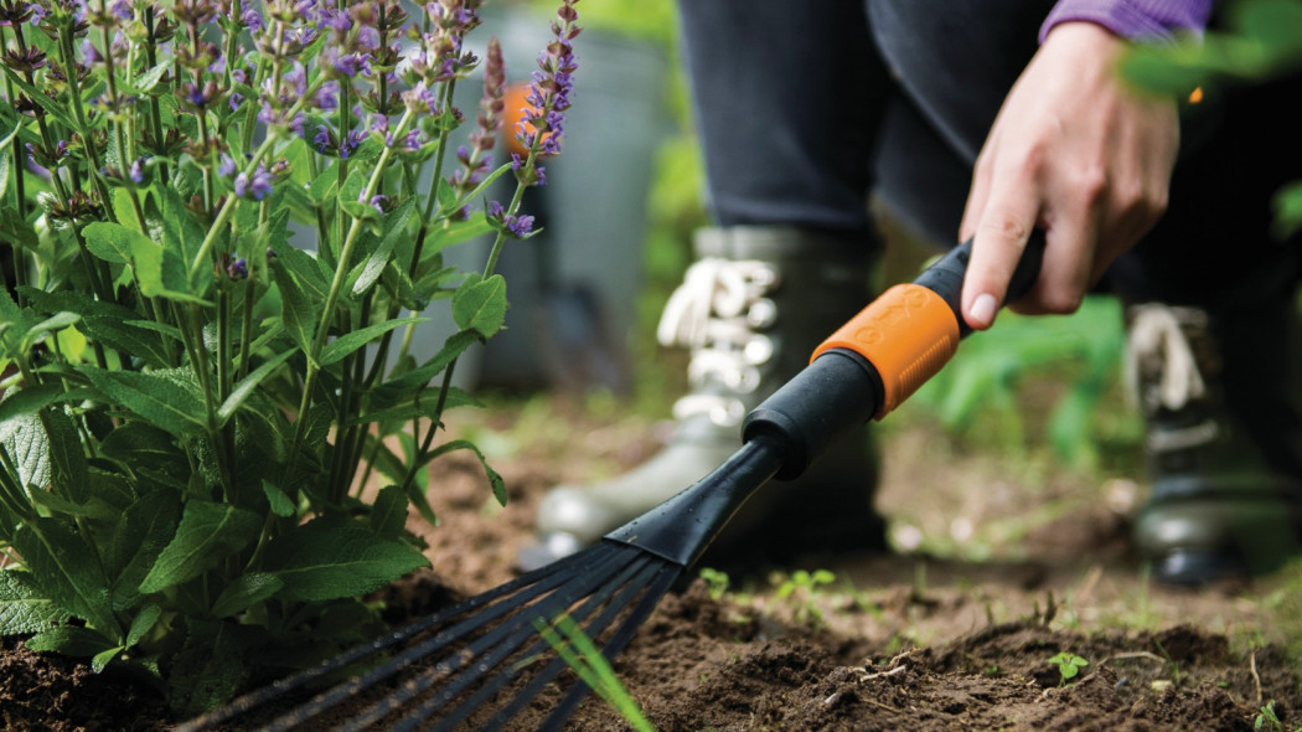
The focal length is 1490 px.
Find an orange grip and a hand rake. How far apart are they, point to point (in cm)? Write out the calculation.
Orange grip: pixel (900, 339), depth ≈ 62.8 cm
Hand rake: pixel (635, 553), depth ≈ 56.4 cm
Offset in the image plane ≈ 13.8 cm
Depth offset = 62.8 − 56.4 = 6.4 cm
Distance = √(offset in the image plane² + depth offset²) = √(13.8² + 6.4²) = 15.2 cm
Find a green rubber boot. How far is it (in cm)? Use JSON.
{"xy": [728, 377], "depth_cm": 90.3}
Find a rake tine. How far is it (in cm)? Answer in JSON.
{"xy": [367, 649], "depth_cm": 52.3}
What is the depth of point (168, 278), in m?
0.49
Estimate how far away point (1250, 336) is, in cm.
95.2
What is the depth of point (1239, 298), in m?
0.94
